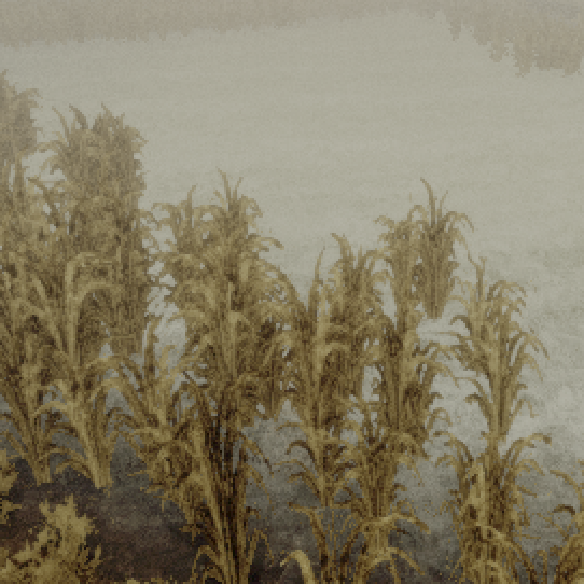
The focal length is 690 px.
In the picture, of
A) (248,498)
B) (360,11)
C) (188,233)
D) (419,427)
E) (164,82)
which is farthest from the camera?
(360,11)

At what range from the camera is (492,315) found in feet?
23.2

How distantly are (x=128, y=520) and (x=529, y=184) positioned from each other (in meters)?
10.5

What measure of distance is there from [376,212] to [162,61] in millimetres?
18057

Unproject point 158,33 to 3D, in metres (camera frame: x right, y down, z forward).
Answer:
(-5.67, -11.60, 31.88)

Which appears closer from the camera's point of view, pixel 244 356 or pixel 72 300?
pixel 244 356

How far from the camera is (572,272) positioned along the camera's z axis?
9766 mm

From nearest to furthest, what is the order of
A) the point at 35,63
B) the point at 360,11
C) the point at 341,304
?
the point at 341,304
the point at 35,63
the point at 360,11

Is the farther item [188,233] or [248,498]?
[188,233]

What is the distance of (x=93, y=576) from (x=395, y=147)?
12701 millimetres

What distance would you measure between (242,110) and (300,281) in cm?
1131

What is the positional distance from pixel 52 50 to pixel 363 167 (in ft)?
67.0

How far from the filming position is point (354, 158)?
618 inches

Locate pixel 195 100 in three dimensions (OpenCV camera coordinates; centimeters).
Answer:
(-275, -585, 2149)

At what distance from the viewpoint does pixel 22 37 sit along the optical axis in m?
30.9

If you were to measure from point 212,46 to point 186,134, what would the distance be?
574 inches

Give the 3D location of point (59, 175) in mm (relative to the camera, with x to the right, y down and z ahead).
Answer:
(-4641, -2465, 15372)

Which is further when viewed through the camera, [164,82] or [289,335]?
[164,82]

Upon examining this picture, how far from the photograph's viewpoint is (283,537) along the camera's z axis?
578 centimetres

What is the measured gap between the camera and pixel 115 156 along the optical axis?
40.5ft

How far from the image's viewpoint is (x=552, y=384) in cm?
729

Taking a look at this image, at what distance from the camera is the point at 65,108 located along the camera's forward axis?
68.5ft
